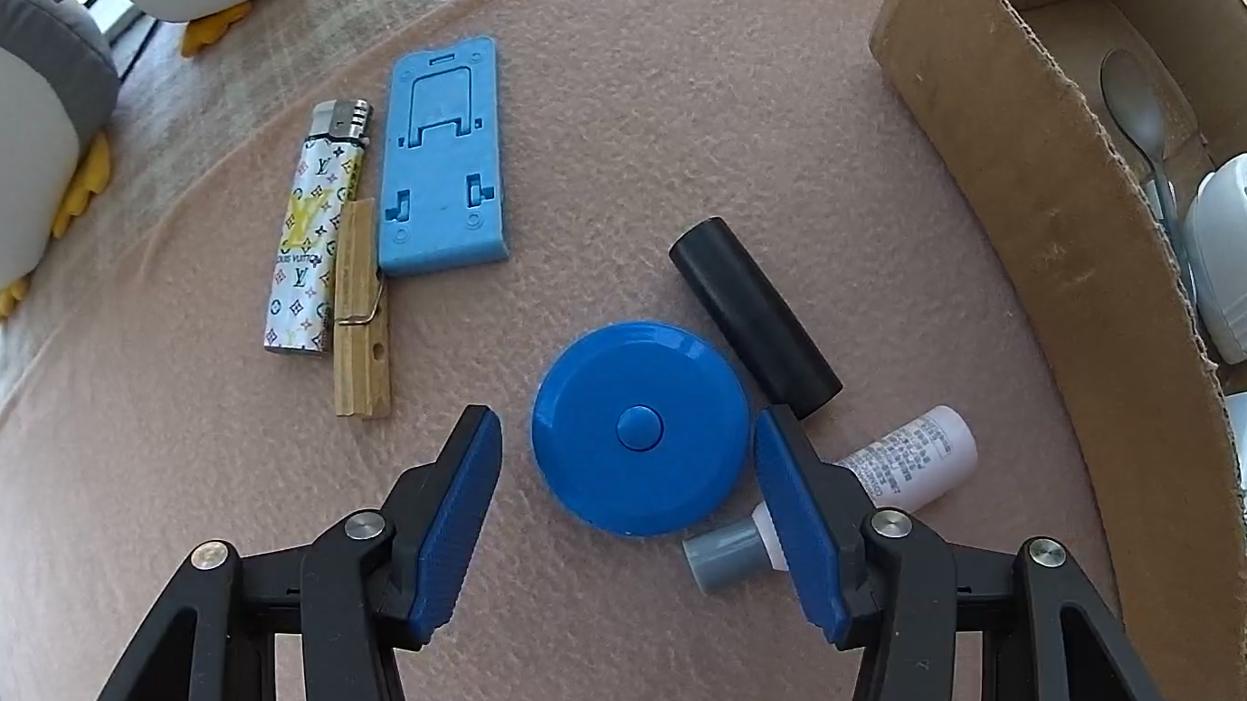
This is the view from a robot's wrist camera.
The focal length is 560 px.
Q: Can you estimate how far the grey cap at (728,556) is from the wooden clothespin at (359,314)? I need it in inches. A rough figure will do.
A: 4 in
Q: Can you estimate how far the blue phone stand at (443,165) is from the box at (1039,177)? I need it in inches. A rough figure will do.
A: 6 in
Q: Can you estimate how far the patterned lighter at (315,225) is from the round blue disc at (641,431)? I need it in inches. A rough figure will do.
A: 4 in
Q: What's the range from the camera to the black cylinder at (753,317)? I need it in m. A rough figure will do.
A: 0.13 m
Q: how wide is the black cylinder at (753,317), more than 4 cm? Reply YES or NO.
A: NO
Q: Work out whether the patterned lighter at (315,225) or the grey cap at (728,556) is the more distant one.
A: the patterned lighter
